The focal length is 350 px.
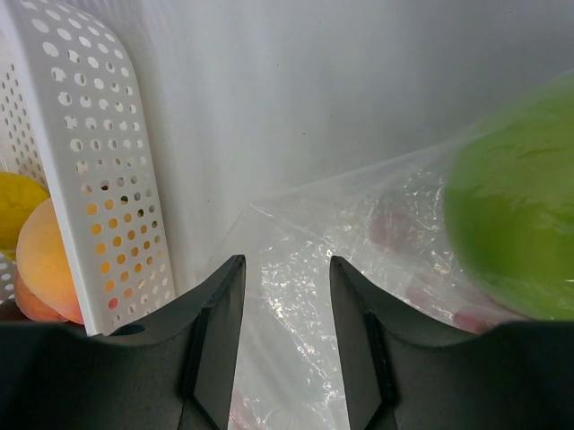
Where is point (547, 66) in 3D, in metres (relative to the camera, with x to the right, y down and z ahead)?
(0.105, -0.062, 0.142)

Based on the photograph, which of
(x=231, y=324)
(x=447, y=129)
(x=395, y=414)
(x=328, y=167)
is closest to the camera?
(x=395, y=414)

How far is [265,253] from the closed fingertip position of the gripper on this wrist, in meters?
0.083

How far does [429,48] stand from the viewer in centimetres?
15.8

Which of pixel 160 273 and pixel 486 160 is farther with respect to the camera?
pixel 160 273

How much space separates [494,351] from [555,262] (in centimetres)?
8.0

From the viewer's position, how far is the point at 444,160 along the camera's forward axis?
16.8 cm

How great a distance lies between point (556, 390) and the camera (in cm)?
3.0

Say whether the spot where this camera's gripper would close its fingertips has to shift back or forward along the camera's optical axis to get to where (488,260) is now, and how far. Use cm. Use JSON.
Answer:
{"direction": "back", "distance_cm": 3.8}

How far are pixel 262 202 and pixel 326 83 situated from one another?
0.263 ft

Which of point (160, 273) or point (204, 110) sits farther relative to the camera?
point (160, 273)

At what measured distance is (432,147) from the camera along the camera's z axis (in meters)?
0.169

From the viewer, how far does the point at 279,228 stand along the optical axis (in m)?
0.221

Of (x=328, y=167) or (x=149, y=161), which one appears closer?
(x=328, y=167)

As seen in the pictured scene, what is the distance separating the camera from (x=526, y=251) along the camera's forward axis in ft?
0.333

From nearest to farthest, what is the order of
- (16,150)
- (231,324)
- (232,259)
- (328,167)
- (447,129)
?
(231,324), (232,259), (447,129), (328,167), (16,150)

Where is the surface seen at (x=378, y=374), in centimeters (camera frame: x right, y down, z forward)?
(1.8, 3.2, 7.1)

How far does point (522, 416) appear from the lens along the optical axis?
0.033 meters

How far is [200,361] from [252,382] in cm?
21.0

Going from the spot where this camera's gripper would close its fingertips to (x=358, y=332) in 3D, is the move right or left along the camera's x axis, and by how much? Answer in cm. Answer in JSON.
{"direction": "right", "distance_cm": 1.9}

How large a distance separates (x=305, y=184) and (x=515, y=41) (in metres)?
0.117

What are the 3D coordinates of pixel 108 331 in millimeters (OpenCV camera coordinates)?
(-105, 65, 201)

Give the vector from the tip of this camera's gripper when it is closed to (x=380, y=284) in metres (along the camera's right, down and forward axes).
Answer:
(0.053, 0.018, 0.051)

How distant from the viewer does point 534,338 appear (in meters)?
0.033

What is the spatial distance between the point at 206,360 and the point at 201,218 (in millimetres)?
174

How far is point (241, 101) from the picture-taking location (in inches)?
8.17

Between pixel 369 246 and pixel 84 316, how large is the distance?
160 millimetres
